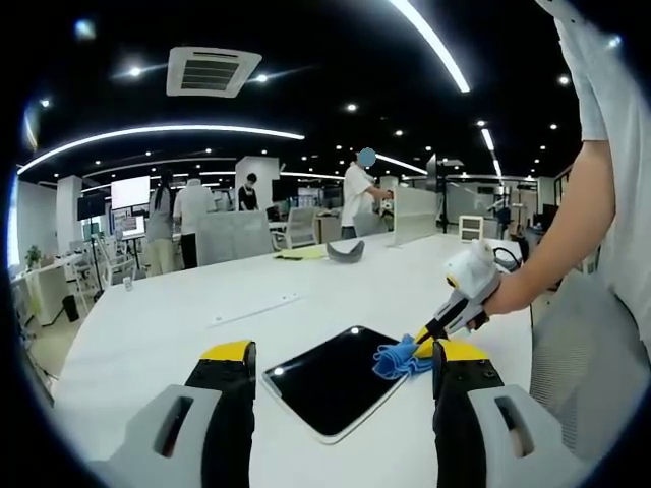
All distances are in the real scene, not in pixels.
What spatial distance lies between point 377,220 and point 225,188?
5.521m

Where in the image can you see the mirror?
(331, 381)

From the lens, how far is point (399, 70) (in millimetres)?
2112

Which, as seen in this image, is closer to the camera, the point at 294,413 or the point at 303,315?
the point at 294,413

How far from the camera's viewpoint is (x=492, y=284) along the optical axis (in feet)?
0.804

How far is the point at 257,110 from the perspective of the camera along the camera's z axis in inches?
125.38

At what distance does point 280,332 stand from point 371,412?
25.9cm

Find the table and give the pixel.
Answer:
(153, 325)

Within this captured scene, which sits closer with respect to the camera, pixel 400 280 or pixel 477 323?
pixel 477 323

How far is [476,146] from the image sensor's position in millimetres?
4245

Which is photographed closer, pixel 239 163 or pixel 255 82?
pixel 255 82

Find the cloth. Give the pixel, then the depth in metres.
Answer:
[400, 359], 0.287 metres

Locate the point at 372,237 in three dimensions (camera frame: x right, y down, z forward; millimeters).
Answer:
(264, -82, 1624)

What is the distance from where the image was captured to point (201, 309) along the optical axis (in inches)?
19.15

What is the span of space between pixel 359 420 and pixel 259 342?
0.250m

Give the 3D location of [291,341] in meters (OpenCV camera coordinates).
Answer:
(-0.090, 0.180, 0.385)

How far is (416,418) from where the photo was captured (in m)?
0.194

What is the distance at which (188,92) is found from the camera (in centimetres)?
150.1

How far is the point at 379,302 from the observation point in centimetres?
54.9

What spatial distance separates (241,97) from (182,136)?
2.244 m
